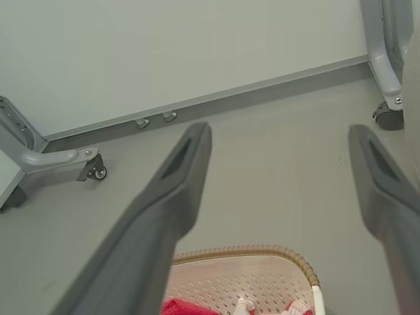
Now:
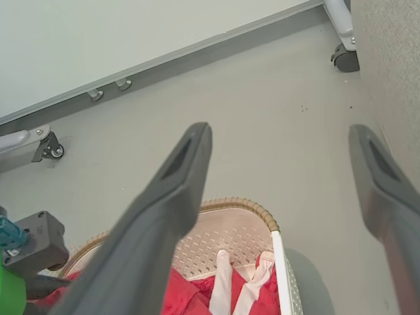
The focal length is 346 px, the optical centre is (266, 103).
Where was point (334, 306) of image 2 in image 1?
out of view
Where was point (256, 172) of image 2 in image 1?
[291, 220]
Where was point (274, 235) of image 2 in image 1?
[315, 289]
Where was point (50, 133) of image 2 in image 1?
[97, 155]
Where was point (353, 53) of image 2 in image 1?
[397, 112]
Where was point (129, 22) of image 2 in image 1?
[184, 61]
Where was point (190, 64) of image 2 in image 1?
[233, 104]
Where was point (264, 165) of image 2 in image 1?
[300, 214]
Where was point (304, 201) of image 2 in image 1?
[338, 256]
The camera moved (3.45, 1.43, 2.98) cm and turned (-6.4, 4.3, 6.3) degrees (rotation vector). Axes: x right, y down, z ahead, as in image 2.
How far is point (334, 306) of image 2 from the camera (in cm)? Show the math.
In image 1: out of view, so can't triangulate
Estimated depth ≈ 42.9 cm
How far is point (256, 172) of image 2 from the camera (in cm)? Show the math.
In image 1: (291, 220)
Lens distortion: small
With the camera's turn undone = (291, 220) rotated by (6.4, -4.3, -6.3) degrees = (275, 176)
Shift in x = 275 - 256 = 19 px
Pixels from centre = 275 - 266 = 9 px
Depth = (focal length · move right - pixels from centre · move ahead) / shift = (346 · 3.45 - 9 · 2.98) / 19 = (1193.7 - 26.82) / 19 = 1166.88 / 19 = 61.4 cm
